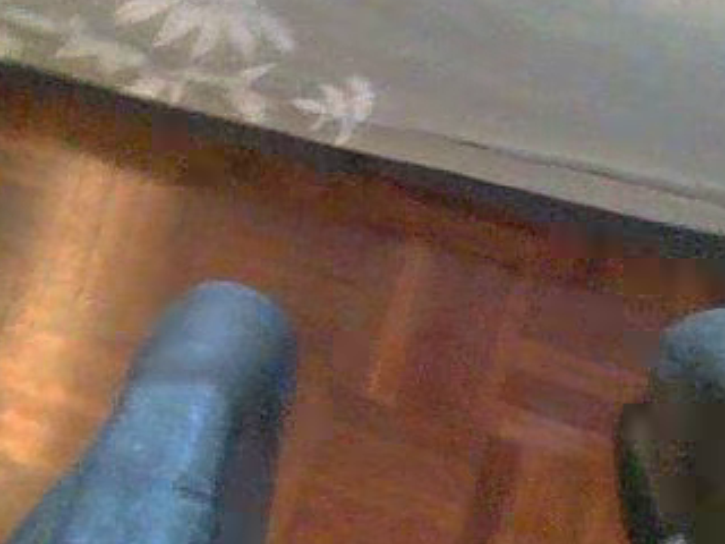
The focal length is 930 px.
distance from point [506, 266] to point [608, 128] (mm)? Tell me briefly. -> It comes to 341 millimetres.
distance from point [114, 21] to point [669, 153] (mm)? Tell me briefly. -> It comes to 254 millimetres.
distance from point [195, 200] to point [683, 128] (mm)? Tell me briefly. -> It comes to 452 millimetres.
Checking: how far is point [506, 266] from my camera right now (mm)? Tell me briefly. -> Somewhere near 703 millimetres.
